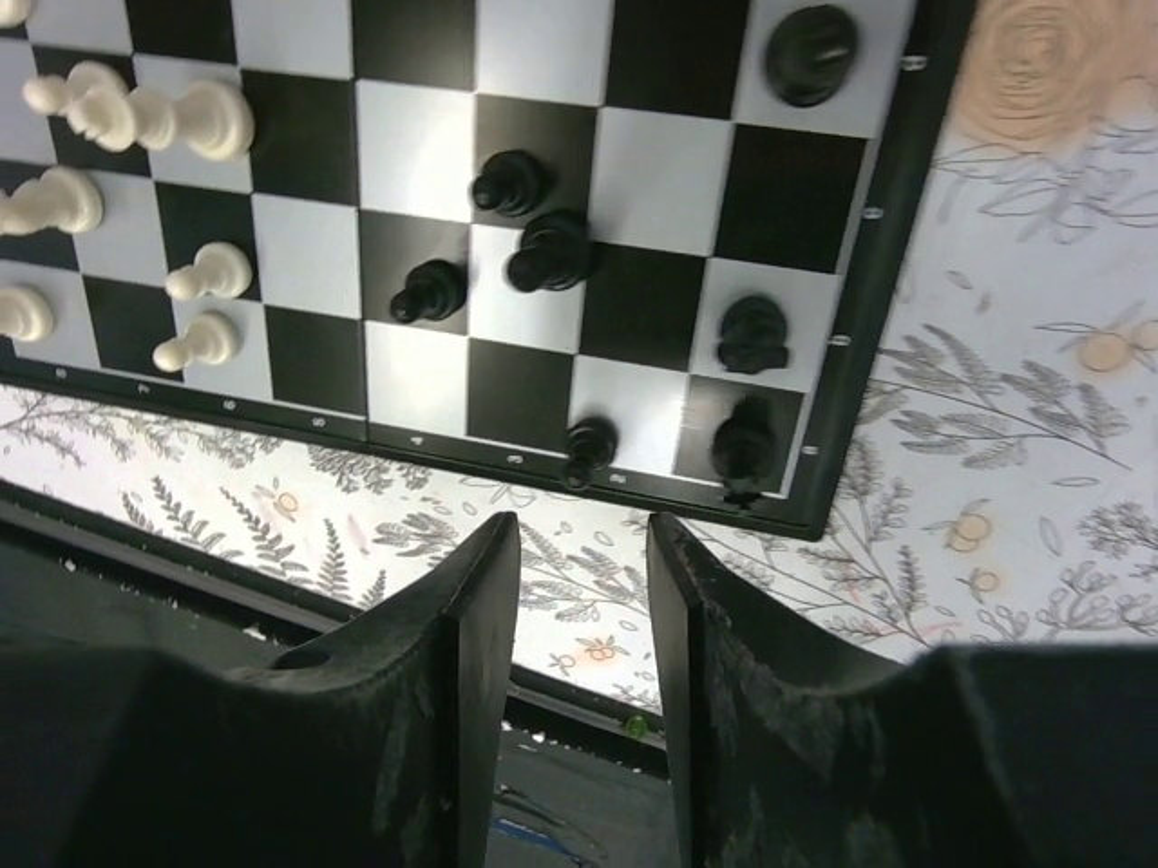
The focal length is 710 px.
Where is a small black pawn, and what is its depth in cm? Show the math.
Location: (431, 293)
Endpoints: (424, 263), (430, 319)
Apparent size = sqrt((430 - 424)^2 + (319 - 263)^2) = 56 px
Physical size ≈ 1.5 cm
Distance from the camera = focal length * physical size / apparent size = 710 * 1.5 / 56 = 19.0 cm
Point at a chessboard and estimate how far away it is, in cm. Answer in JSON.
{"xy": [730, 154], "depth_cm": 16.8}
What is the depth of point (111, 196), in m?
0.21
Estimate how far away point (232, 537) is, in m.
0.28
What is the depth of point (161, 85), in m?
0.19
